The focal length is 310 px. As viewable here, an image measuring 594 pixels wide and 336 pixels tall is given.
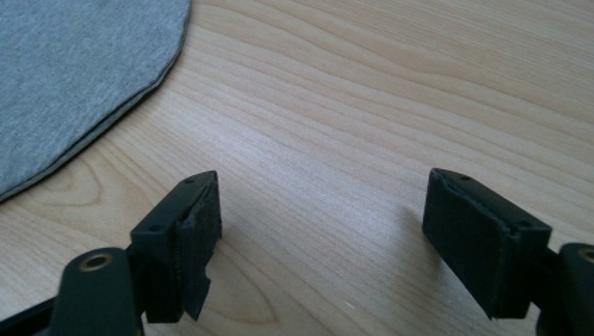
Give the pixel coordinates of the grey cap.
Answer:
(76,69)

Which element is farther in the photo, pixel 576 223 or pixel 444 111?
pixel 444 111

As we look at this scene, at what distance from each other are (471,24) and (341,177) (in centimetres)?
11.9

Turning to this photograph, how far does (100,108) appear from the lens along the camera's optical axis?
0.431 feet

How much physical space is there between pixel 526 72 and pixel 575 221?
7.5 cm

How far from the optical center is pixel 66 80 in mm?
140

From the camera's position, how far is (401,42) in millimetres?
153

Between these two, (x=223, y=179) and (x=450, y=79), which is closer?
(x=223, y=179)

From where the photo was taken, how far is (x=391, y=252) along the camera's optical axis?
0.10m

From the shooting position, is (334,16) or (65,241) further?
(334,16)

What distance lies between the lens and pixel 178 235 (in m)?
0.06

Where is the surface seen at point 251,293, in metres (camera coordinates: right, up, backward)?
(-0.014, -0.039, -0.094)

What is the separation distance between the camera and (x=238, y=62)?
146 mm

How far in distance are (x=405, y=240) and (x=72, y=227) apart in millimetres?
115

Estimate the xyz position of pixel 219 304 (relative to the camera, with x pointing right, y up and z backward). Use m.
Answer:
(-0.023, -0.042, -0.092)

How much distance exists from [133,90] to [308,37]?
88mm

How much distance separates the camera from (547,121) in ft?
0.41

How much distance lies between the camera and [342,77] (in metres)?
0.14
